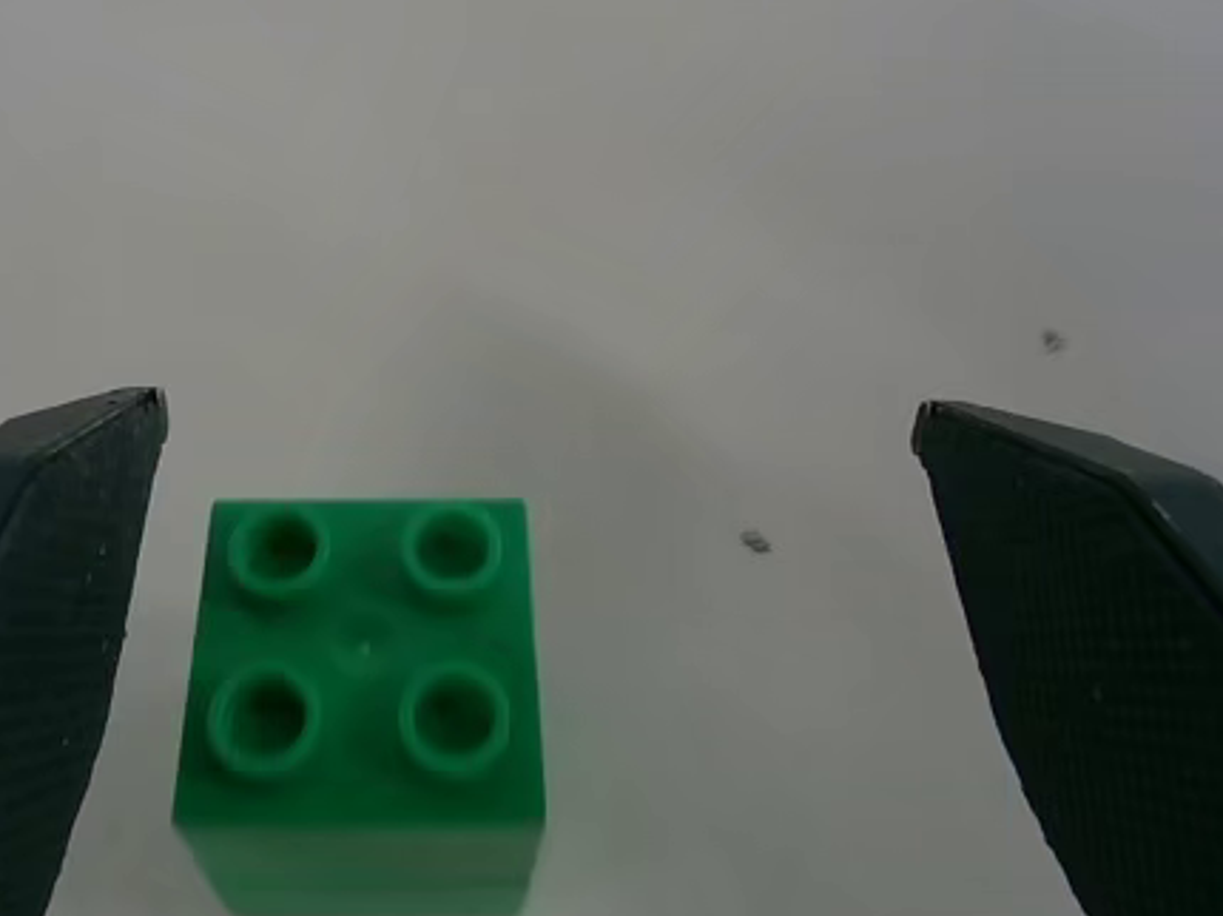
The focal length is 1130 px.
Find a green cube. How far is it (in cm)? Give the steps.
Location: (368, 695)
Endpoints: (186, 708), (538, 708)
Size in pixels = 538 - 186 = 352 px
Real size ~ 3.2 cm
Depth = focal length * real size / size in pixels = 1130 * 3.2 / 352 = 10.3 cm
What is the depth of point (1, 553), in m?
0.07
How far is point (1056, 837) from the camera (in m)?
0.08
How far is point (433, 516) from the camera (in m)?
0.11
